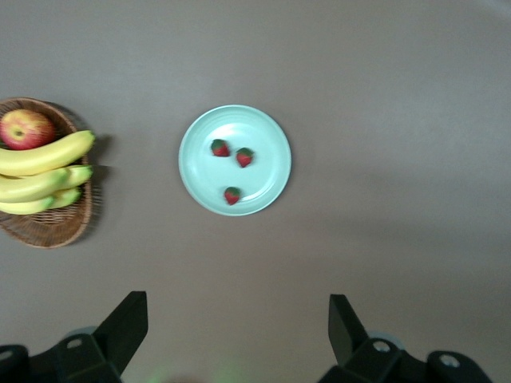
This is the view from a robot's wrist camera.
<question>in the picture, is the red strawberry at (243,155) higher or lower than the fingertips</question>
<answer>Higher</answer>
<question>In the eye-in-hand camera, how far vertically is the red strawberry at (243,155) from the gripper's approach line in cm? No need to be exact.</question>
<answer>10 centimeters up</answer>
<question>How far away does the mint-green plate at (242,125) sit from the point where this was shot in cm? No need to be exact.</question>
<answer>Around 56 centimeters</answer>
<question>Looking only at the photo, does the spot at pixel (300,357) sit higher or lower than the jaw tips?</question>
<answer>Lower</answer>
